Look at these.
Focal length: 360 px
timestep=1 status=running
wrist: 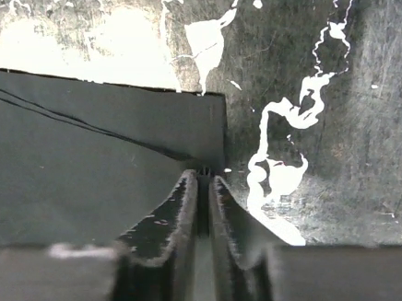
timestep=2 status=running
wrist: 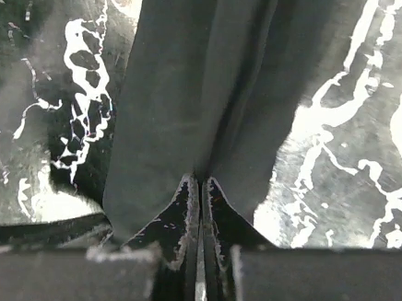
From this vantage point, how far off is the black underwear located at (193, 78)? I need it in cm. 17.8 cm
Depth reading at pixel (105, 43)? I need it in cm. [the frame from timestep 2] 18.3 cm
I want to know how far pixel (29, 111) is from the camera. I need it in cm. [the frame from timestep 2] 21.9 cm
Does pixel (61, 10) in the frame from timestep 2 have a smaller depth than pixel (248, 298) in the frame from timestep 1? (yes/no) No
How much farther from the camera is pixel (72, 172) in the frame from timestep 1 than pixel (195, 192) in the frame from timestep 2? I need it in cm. 4.3 cm
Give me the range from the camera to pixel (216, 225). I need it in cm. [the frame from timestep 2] 9.2 cm
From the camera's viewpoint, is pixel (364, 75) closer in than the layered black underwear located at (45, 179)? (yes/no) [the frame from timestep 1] Yes
